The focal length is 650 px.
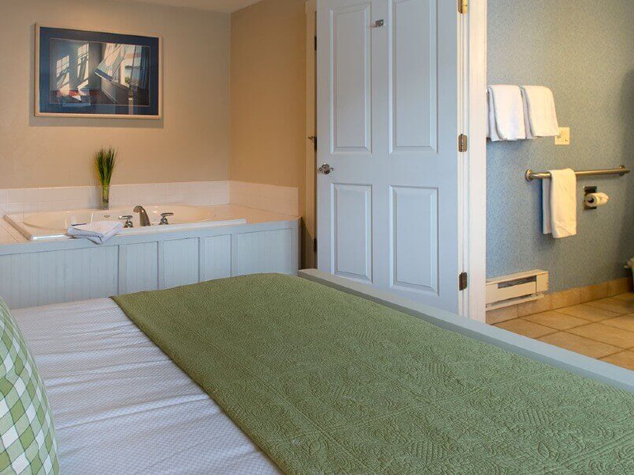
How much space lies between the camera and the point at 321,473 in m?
1.00

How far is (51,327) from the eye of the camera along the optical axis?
1671 mm

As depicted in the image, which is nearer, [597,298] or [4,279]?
[4,279]

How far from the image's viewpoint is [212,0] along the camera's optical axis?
4423 millimetres

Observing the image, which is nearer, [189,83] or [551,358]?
[551,358]

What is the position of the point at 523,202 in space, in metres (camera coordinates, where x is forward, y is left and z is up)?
(4.08, -1.22, 0.21)

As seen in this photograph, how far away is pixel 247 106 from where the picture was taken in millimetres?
4731

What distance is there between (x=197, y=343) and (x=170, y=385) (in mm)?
229

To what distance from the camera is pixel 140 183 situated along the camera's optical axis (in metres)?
4.58

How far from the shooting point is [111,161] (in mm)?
4364

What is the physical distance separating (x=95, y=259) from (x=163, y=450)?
8.05 ft

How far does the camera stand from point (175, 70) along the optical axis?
462cm

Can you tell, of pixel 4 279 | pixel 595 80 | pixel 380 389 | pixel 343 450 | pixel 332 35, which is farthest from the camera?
pixel 595 80

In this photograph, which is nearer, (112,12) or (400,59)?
(400,59)

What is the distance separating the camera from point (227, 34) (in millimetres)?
4847

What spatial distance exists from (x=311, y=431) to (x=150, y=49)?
12.8ft

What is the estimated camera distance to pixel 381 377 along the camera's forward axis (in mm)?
1369

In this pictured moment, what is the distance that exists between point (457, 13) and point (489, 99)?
60 cm

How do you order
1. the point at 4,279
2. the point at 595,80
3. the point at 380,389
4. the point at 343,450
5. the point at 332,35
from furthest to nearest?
1. the point at 595,80
2. the point at 332,35
3. the point at 4,279
4. the point at 380,389
5. the point at 343,450

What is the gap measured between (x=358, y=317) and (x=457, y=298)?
5.53 feet

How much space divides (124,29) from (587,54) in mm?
3055

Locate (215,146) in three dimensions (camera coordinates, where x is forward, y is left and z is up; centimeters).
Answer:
(490, 78, 70)

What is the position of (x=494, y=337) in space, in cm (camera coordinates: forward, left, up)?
(170, -44, -25)
